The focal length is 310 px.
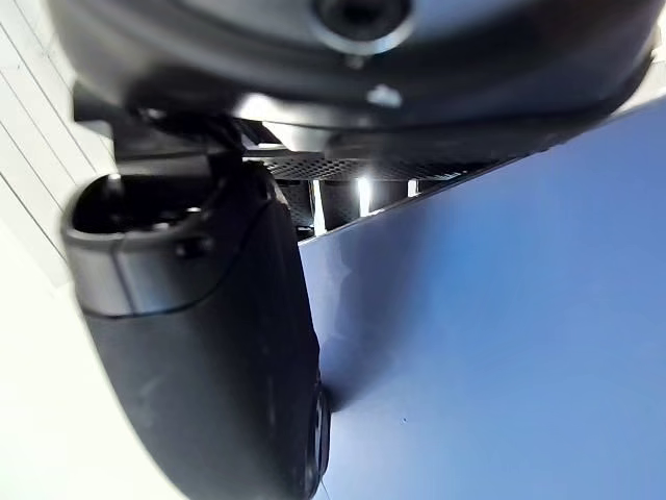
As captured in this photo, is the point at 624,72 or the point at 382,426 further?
the point at 382,426

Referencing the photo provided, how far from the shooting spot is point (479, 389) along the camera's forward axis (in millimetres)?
74

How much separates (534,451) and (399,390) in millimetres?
34

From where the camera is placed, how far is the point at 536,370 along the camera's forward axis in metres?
0.06

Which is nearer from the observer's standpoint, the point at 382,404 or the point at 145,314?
the point at 145,314

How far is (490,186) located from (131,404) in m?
0.07

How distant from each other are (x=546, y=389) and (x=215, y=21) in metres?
0.08

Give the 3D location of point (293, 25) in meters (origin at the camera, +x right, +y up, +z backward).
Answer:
(-0.005, 0.024, -0.032)

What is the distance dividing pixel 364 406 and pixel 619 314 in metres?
0.07

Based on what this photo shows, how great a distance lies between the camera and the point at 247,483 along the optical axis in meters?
0.05

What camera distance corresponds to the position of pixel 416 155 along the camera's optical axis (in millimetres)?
64

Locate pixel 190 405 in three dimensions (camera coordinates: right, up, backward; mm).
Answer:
(-21, -22, -46)

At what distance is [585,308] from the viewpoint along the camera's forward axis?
0.184 feet

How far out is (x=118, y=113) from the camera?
0.04 m

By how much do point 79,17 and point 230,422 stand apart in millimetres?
52

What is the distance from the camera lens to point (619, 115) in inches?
2.01

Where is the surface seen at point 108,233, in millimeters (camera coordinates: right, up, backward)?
(-27, 3, -37)

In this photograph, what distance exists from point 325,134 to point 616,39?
0.136 feet

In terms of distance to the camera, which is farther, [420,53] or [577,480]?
[577,480]

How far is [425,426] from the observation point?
0.09 meters

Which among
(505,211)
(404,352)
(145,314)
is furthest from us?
(404,352)

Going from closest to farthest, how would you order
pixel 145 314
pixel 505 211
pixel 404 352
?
pixel 145 314
pixel 505 211
pixel 404 352

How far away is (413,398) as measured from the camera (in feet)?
0.28
